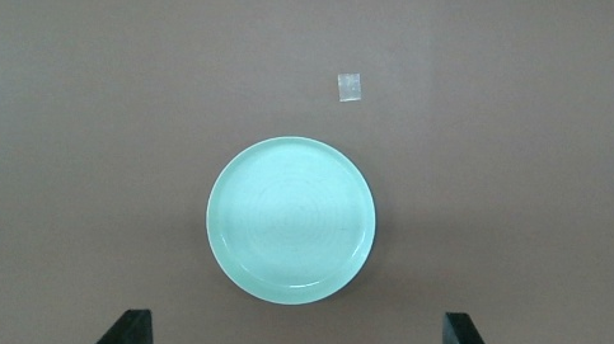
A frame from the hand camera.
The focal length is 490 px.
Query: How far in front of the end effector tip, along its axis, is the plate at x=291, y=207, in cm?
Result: About 38.5 cm.
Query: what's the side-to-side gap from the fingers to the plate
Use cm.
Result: Left 3.4 cm.
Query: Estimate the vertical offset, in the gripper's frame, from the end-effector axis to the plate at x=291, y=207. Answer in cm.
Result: Down 5.0 cm.
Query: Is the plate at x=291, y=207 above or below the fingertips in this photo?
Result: Above.
